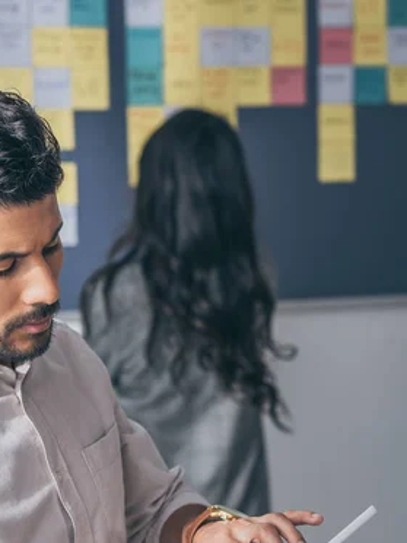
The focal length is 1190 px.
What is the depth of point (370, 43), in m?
2.740
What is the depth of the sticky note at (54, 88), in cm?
254.1
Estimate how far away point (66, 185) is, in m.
2.592
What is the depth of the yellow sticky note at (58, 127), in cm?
256.1
